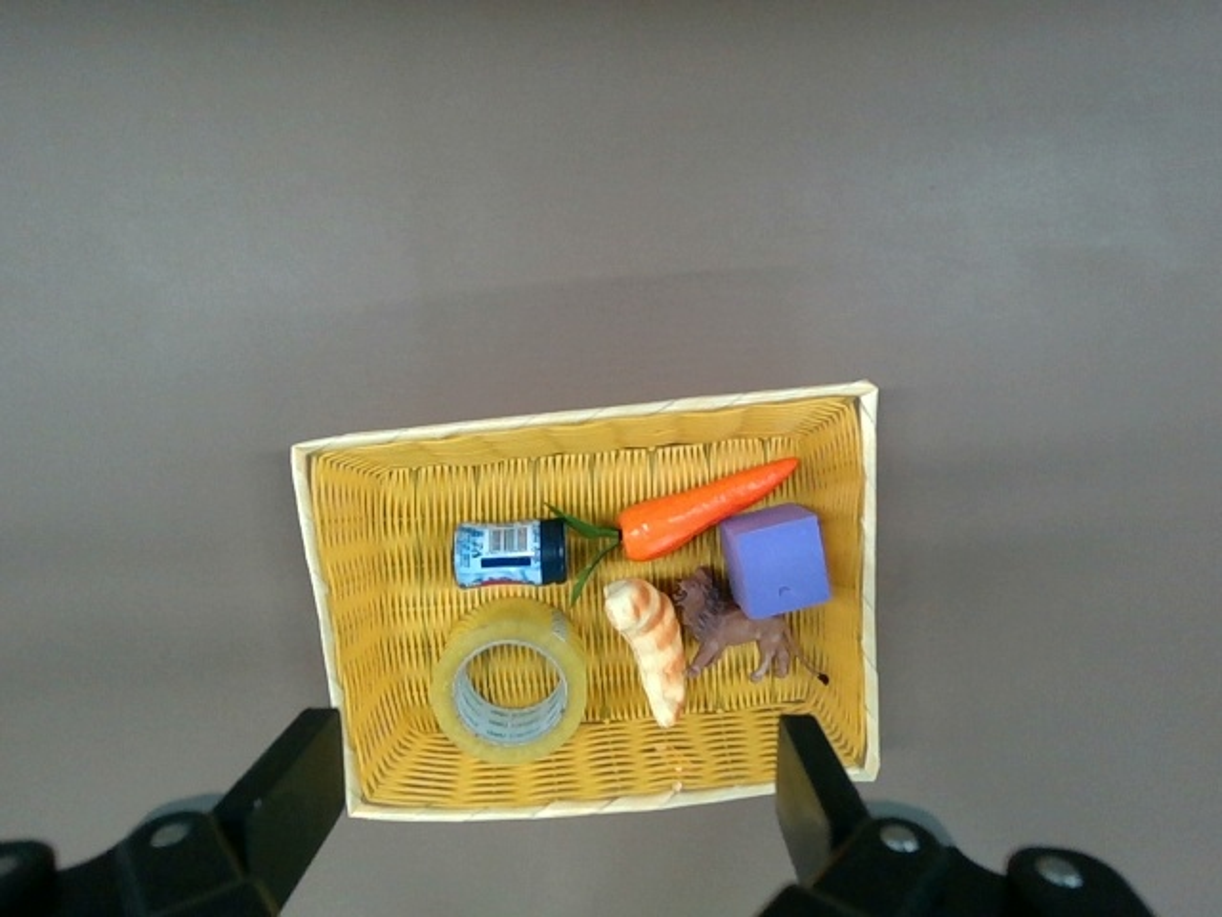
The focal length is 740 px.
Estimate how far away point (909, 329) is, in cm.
54.0
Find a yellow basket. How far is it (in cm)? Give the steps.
Pixel: (384, 497)
Endpoints: (320, 641), (873, 582)
Size in the image = √((873 − 320)² + (641 − 582)²) = 556 px
Physical size ≈ 38.1 cm
Distance = focal length × physical size ÷ size in the image = 740 × 38.1 ÷ 556 = 50.7 cm
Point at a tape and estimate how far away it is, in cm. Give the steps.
Pixel: (499, 734)
Endpoints: (507, 598), (507, 763)
Size in the image = 763 − 598 = 165 px
Physical size ≈ 11.9 cm
Distance = focal length × physical size ÷ size in the image = 740 × 11.9 ÷ 165 = 53.4 cm
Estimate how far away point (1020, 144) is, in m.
0.522
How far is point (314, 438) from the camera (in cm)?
54.1
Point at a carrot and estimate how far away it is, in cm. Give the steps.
Pixel: (655, 526)
Endpoints: (620, 539), (774, 488)
Size in the image = √((774 − 620)² + (539 − 488)²) = 162 px
Physical size ≈ 11.7 cm
Distance = focal length × physical size ÷ size in the image = 740 × 11.7 ÷ 162 = 53.4 cm
